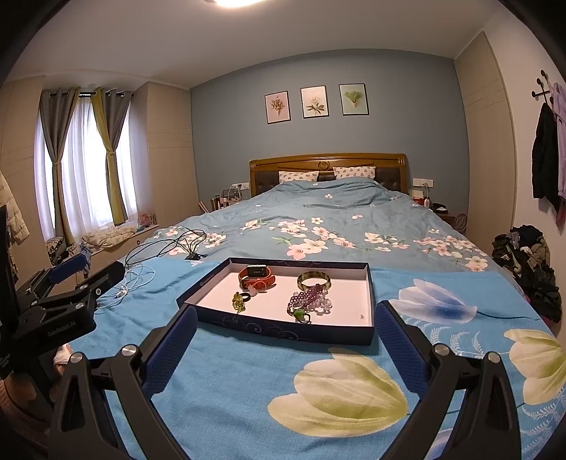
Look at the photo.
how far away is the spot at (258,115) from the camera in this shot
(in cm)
233.8 centimeters
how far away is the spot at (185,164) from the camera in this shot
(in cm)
270.6 centimeters
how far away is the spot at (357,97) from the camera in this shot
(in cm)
190.3 centimeters
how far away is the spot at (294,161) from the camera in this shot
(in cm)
233.4 centimeters
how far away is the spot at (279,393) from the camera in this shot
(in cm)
18.9 centimeters
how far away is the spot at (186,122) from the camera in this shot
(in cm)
255.0 centimeters
